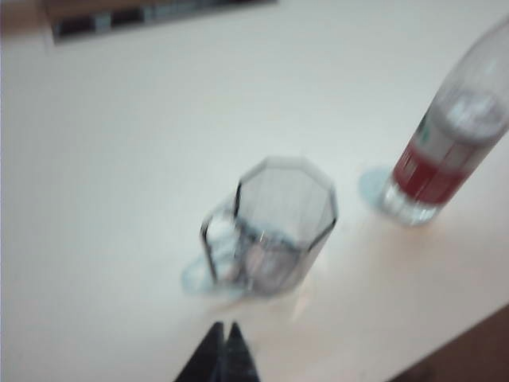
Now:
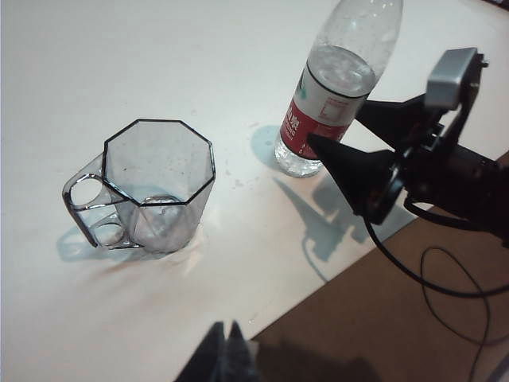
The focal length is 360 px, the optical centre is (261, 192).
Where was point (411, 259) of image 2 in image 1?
out of view
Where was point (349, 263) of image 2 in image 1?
[470, 326]
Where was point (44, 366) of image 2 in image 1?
out of view
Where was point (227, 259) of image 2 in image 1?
[334, 307]
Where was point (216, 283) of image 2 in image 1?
[324, 333]
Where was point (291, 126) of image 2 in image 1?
[406, 170]
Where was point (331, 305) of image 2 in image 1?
[450, 373]
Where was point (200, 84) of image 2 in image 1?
[306, 130]
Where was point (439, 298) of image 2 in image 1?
out of view
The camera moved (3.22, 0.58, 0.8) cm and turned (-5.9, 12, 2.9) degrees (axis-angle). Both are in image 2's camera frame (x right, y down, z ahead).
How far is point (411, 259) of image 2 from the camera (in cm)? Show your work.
Same point in image 1: out of view, so can't triangulate
Depth ≈ 38.8 cm
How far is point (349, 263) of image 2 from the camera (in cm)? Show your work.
Same point in image 1: (470, 326)
Lens distortion: small
Corrected for the turn = (470, 326) rotated by (5.9, -12, -2.9) degrees = (379, 268)
Shift in x = 379 − 349 = 30 px
Pixels from centre = 379 − 261 = 118 px
Depth = (focal length × move right − pixels from centre × move ahead) / shift = (360 × 3.22 − 118 × 0.8) / 30 = (1159.2 − 94.4) / 30 = 1064.8 / 30 = 35.5 cm
